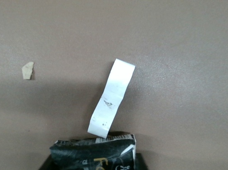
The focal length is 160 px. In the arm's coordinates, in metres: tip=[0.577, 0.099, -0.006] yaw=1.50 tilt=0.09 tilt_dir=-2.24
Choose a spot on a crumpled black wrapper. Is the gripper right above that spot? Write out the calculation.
Crumpled black wrapper: at (97, 166)
Where the gripper would land: (96, 159)
Gap right in the picture: about 0.005 m
Gap up in the picture: about 0.007 m, ignoring height (the point only appears below the landing spot because of the viewpoint)
Picture right, in the arm's axes = (cos(yaw), sin(yaw)) = (cos(1.50), sin(1.50)) = (0.071, 0.997)
Picture up, in the arm's axes = (-sin(yaw), cos(yaw)) = (-0.997, 0.071)
Move = gap right * picture right + gap up * picture up = 0.005 * (0.071, 0.997) + 0.007 * (-0.997, 0.071) = (-0.007, 0.005) m
New position = tip + move = (0.577, 0.099) + (-0.007, 0.005) = (0.570, 0.104) m
Distance to move = sqrt((-0.007)^2 + 0.005^2) = 0.009 m
Lined up (within 0.02 m)? 0.009 < 0.02, so yes
